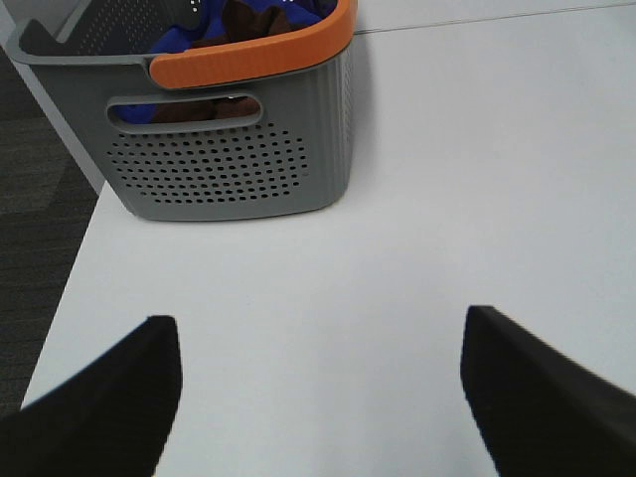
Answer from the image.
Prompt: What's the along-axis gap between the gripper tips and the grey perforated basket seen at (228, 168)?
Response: The remaining forward travel before the fingers are even with the grey perforated basket seen at (228, 168) is 0.308 meters.

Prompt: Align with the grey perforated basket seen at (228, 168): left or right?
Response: Horizontally, the grey perforated basket seen at (228, 168) is offset from the gripper to the left.

